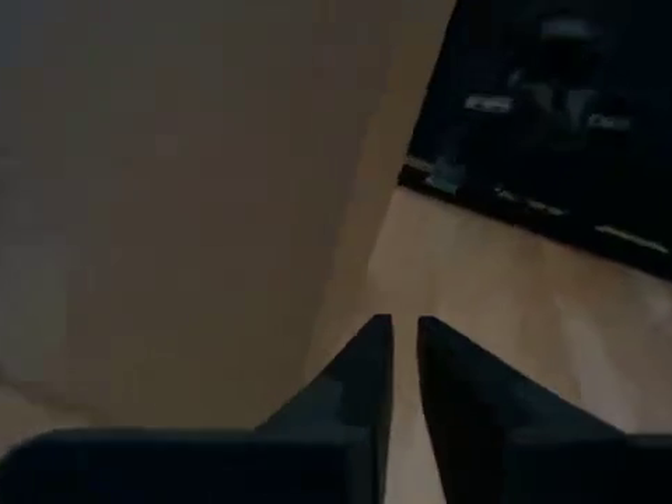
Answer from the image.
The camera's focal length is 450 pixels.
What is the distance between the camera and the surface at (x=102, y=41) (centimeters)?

16.7

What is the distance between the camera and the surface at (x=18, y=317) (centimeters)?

23.0

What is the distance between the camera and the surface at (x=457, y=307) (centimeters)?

42.6

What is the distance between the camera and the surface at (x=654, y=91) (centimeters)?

59.5

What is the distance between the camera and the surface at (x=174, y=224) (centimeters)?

19.1

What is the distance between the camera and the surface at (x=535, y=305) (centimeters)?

46.5

